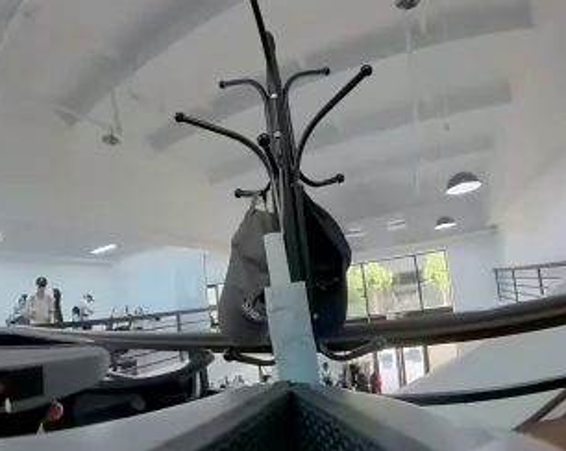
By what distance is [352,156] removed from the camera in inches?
195.74

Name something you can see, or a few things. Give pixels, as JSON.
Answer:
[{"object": "umbrella", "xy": [283, 313]}]

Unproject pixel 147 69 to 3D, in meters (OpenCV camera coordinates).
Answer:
(-1.555, -1.821, 2.870)

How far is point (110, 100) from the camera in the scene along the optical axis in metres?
3.108

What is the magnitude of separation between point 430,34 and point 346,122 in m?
1.791

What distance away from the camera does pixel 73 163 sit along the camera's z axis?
3791 mm

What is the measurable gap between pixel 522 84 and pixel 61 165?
23.142 ft

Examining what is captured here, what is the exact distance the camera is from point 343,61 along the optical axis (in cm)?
319.8

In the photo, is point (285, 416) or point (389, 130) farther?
point (389, 130)

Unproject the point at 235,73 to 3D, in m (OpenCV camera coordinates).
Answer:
(-0.570, -1.852, 3.185)

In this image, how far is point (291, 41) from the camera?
9.505 feet

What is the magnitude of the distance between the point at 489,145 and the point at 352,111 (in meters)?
2.894

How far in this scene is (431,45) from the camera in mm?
2882

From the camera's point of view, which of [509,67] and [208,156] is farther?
[208,156]

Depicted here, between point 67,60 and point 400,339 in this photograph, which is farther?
point 67,60

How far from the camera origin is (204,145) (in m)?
4.339

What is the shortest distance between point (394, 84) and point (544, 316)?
3.778m

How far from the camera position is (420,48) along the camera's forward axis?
2952 millimetres
